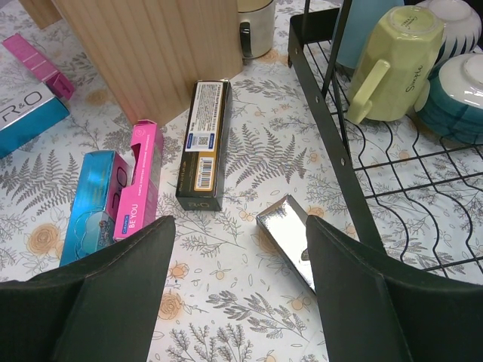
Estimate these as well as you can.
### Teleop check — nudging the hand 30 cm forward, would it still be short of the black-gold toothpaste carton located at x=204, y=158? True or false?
False

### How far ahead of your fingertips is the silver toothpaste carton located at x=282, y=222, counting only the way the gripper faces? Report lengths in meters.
Along the tool axis, the silver toothpaste carton located at x=282, y=222 sits beyond the tool tip by 0.089 m.

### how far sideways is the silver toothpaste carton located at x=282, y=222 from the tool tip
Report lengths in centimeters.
The TCP must translate sideways to align with the silver toothpaste carton located at x=282, y=222, by 4.4 cm right.

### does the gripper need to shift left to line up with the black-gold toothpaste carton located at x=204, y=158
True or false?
True

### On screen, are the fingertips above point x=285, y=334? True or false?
True.

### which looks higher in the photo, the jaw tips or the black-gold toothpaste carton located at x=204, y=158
The black-gold toothpaste carton located at x=204, y=158 is higher in the photo.

